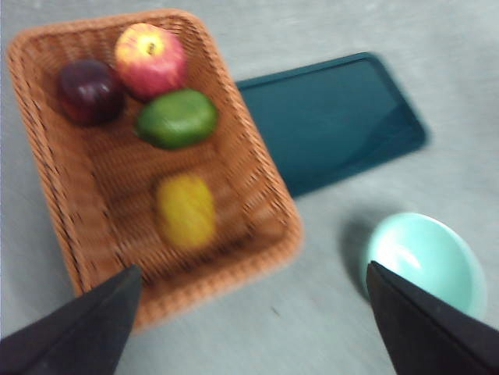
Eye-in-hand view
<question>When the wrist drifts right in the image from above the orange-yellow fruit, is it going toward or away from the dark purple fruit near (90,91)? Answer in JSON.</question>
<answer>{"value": "away from"}</answer>
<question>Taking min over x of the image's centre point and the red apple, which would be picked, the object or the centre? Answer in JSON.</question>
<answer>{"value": "the object"}</answer>
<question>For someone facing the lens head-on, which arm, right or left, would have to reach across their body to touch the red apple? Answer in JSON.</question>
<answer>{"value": "left"}</answer>
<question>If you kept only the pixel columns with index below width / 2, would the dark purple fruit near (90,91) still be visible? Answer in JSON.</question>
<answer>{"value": "yes"}</answer>
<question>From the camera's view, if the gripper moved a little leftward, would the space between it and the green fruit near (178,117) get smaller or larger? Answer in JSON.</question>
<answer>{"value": "smaller"}</answer>
